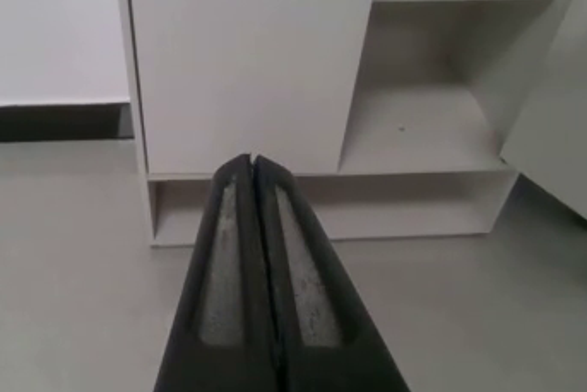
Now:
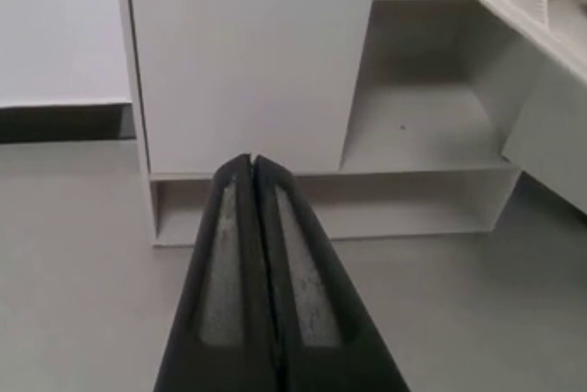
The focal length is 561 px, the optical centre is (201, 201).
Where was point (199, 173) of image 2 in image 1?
[198, 173]
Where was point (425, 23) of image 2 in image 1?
[424, 24]
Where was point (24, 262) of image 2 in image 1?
[22, 262]
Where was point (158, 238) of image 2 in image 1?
[155, 239]
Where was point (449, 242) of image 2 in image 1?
[446, 243]
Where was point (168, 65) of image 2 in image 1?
[167, 65]
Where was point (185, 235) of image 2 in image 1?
[184, 235]
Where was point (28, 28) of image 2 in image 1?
[27, 27]
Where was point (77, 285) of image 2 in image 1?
[75, 284]
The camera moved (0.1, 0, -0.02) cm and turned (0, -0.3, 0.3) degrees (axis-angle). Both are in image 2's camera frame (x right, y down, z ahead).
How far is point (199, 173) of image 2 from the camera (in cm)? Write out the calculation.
Match in image 1: (198, 173)
Lens distortion: small
Without the rotation = (198, 173) rotated by (0, 0.3, -0.3) degrees = (201, 173)
Disparity in x = 201 - 199 = 2 px, too small to triangulate
Depth by eye ≈ 65.3 cm
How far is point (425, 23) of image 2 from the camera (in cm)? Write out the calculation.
Match in image 1: (424, 24)
Lens distortion: small
Without the rotation = (424, 24) rotated by (0, 0.3, -0.3) degrees = (426, 22)
Disparity in x = 426 - 425 = 1 px, too small to triangulate
Depth by eye ≈ 78.7 cm
